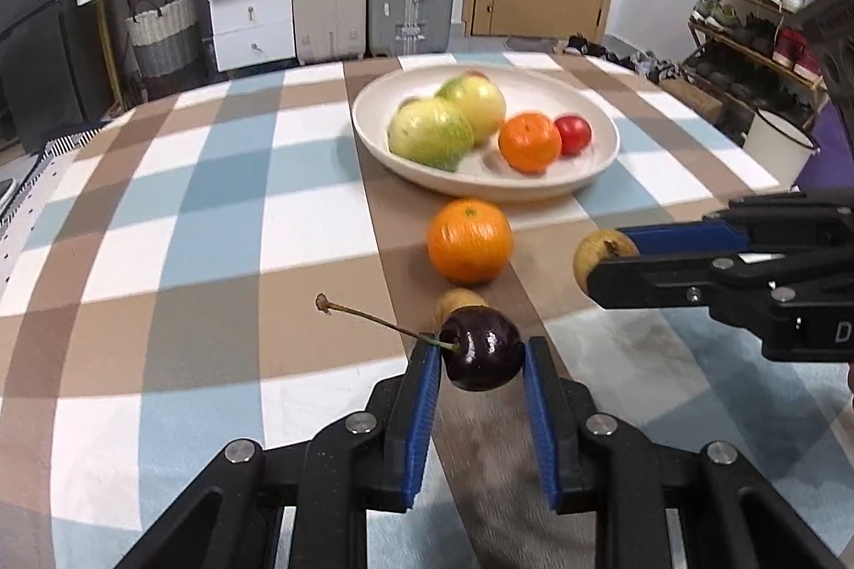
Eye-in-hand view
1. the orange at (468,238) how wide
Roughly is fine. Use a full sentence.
A grasp on the orange at (468,238) requires a jaw opening of about 4 cm.
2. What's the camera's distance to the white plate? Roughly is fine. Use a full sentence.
In camera coordinates, the white plate has a depth of 34 cm.
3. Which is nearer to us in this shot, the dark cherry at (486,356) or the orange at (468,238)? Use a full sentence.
Comparing how far the dark cherry at (486,356) and the orange at (468,238) are from the camera, the nearer is the dark cherry.
